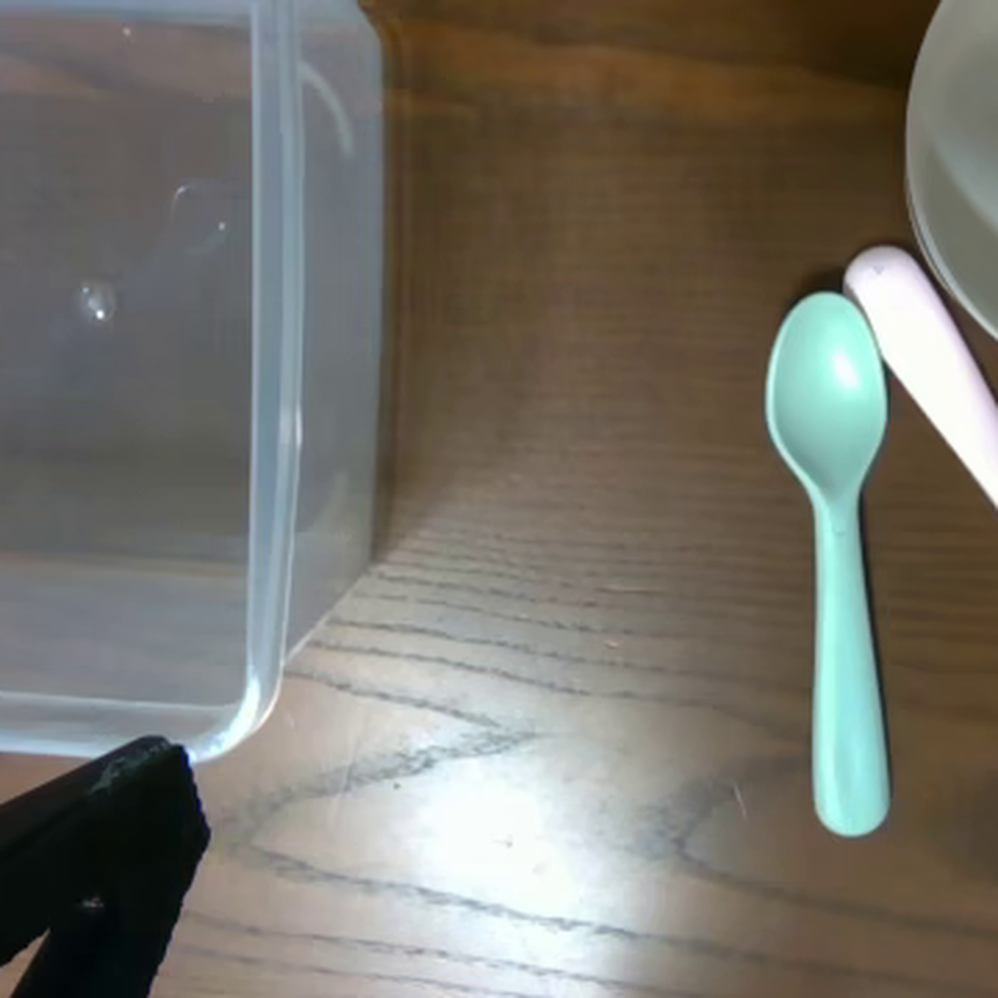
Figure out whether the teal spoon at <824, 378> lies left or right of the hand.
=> right
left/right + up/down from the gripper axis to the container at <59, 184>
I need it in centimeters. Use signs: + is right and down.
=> (-16.4, -4.6)
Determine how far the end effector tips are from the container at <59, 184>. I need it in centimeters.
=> 26.5
